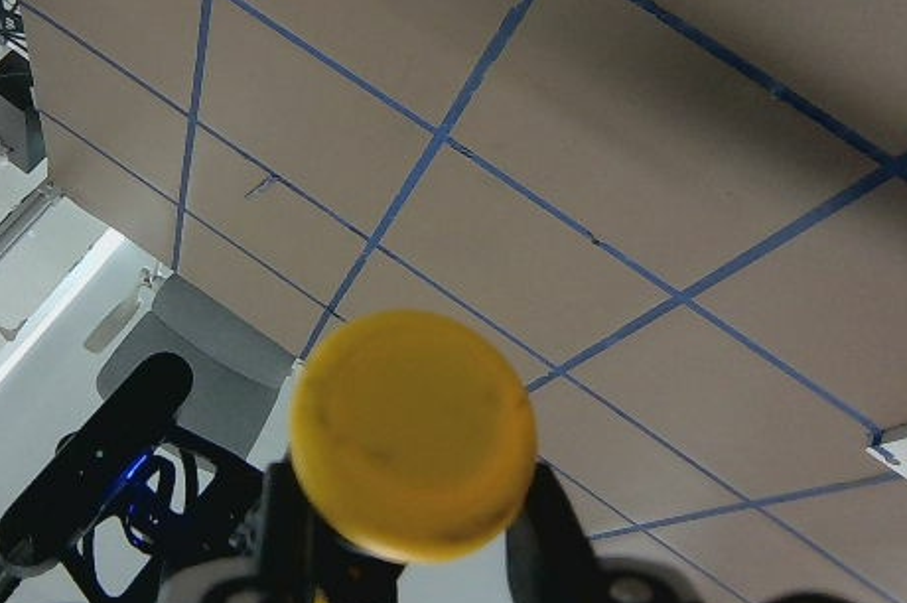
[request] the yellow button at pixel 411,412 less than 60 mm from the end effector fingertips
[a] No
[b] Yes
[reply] [b]
